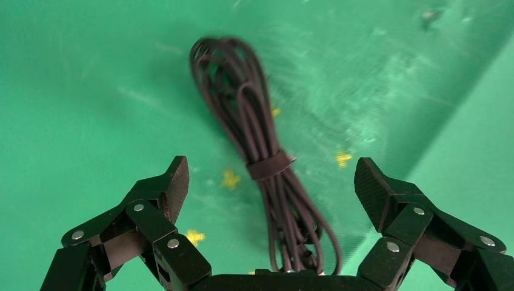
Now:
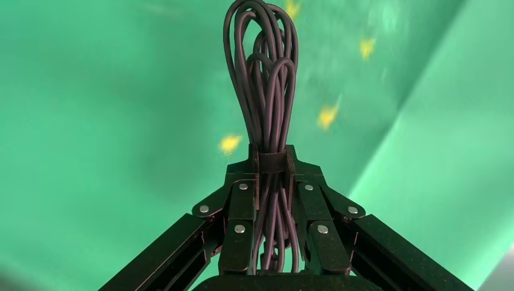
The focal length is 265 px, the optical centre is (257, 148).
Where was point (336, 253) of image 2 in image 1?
on the gripper
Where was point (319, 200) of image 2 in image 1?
on the gripper
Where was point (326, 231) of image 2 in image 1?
on the gripper
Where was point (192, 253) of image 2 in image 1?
on the gripper
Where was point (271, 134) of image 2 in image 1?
moved
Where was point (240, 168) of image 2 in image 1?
on the gripper
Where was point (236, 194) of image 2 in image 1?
on the gripper
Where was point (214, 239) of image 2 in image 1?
on the gripper
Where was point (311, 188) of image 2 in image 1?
on the gripper
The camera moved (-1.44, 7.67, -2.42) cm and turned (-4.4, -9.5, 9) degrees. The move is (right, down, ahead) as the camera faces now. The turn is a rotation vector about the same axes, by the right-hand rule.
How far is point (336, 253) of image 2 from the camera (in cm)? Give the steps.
In image 1: it moves with the camera, so can't triangulate
Depth by eye ≈ 8.3 cm
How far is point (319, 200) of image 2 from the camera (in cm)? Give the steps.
In image 1: it moves with the camera, so can't triangulate
Depth by eye ≈ 11.1 cm
